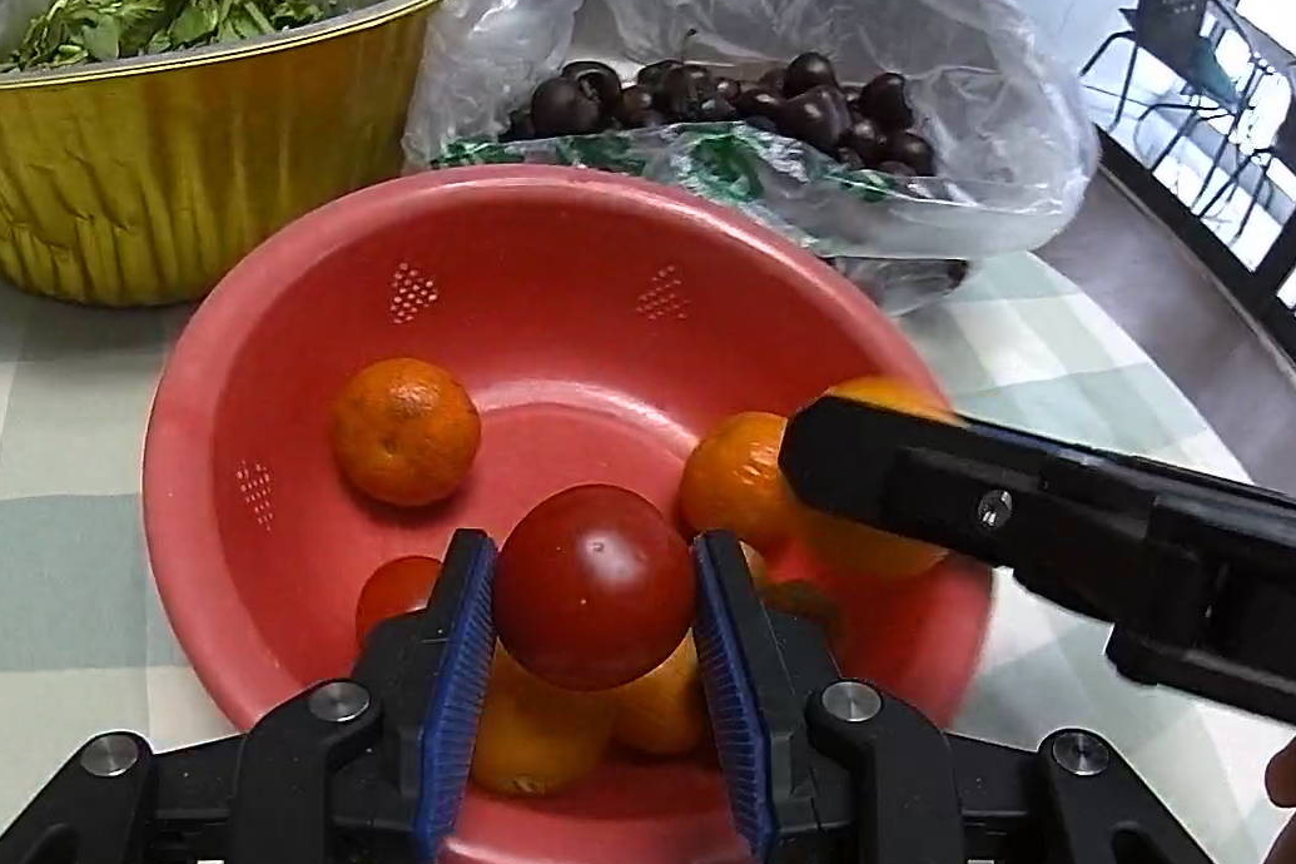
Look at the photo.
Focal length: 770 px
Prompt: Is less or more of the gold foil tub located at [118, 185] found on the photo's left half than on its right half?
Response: more

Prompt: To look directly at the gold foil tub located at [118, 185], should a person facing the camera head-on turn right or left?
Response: right

